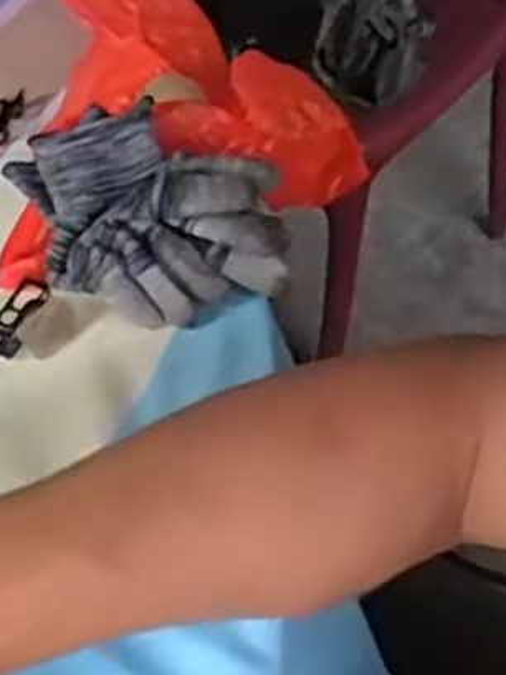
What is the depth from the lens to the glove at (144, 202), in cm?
52.7
